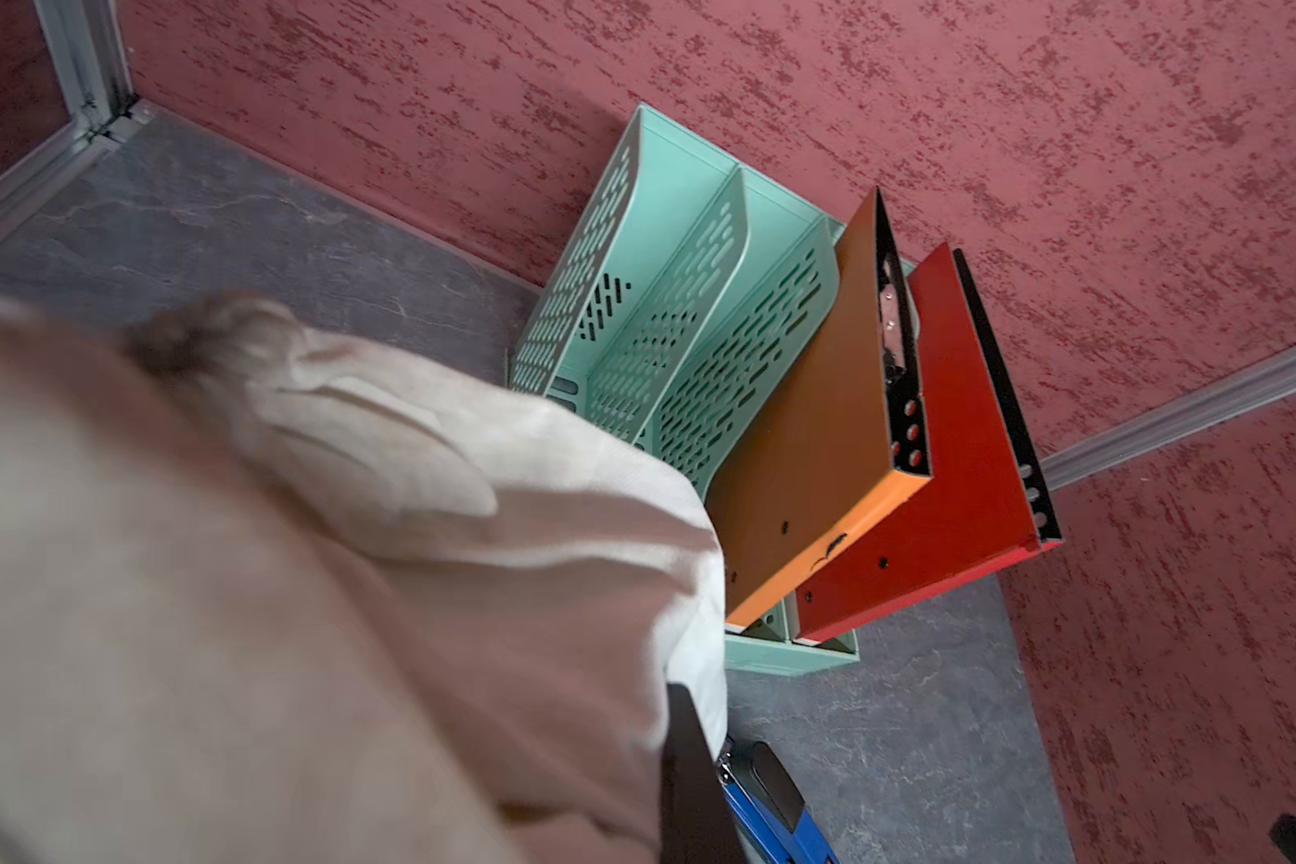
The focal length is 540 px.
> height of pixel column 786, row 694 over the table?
0.0 cm.
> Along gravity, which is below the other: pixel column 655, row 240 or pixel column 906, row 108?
Pixel column 655, row 240.
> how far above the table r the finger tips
34.7 cm.
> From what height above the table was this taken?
44.0 cm.
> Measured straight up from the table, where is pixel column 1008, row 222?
31.3 cm.
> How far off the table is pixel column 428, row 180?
4.2 cm.
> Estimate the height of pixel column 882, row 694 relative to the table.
0.0 cm.
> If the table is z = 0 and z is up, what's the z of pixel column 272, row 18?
11.5 cm.
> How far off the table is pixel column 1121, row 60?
43.9 cm.
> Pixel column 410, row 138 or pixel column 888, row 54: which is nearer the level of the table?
Pixel column 410, row 138.
